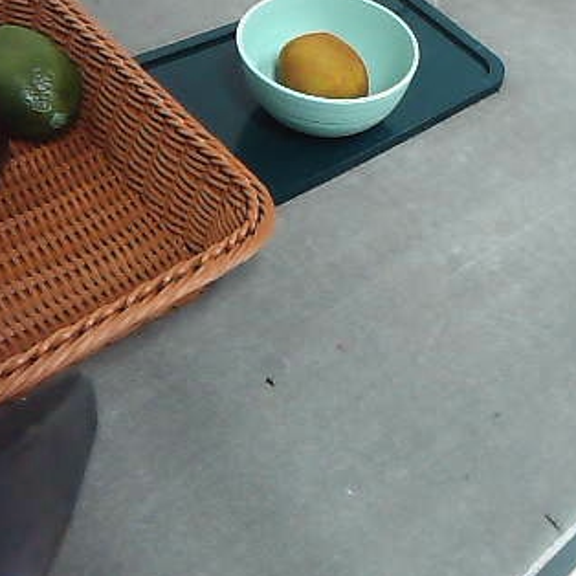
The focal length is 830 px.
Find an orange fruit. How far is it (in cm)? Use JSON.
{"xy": [323, 63], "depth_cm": 54.5}
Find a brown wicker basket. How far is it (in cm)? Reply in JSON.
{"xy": [10, 211], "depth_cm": 47.1}
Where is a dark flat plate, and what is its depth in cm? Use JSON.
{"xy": [439, 63], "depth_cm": 64.0}
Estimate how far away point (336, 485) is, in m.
0.40
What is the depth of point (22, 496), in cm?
10.2
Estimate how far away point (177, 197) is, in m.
0.47
